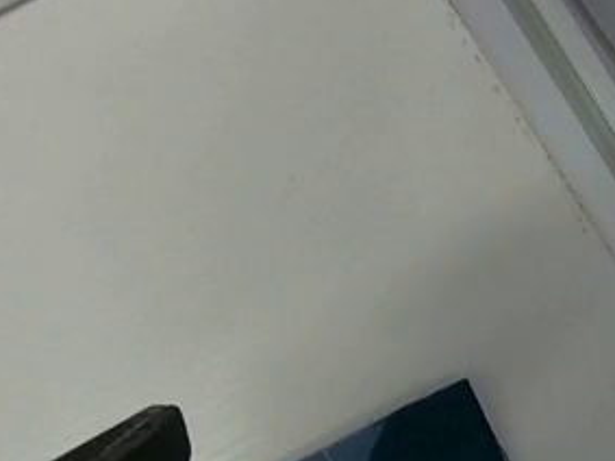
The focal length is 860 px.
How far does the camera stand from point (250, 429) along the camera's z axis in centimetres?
26.1

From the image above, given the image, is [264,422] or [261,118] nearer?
[264,422]

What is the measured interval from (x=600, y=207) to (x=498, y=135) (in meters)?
0.042

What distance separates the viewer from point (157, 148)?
281mm

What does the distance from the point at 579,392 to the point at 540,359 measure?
0.016 meters

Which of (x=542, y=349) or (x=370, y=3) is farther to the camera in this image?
(x=370, y=3)

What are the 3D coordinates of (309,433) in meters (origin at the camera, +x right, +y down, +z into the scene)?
(0.001, 0.062, 0.260)

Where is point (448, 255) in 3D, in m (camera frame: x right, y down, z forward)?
(0.045, 0.008, 0.271)

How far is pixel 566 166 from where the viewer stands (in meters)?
0.281

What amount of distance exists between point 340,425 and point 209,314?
53 millimetres

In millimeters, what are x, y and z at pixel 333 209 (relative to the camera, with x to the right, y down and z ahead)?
(9, -6, 275)

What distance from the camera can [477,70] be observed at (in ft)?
0.930

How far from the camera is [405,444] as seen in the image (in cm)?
25.9

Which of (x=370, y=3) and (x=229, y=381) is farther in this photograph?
(x=370, y=3)

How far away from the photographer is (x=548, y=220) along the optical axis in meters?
0.272

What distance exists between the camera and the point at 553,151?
282mm

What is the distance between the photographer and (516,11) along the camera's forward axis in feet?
0.972

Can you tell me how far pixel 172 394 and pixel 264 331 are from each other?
1.32 inches

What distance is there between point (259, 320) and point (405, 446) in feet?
0.196

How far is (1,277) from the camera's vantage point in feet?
0.899

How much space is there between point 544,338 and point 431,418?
4.4 centimetres
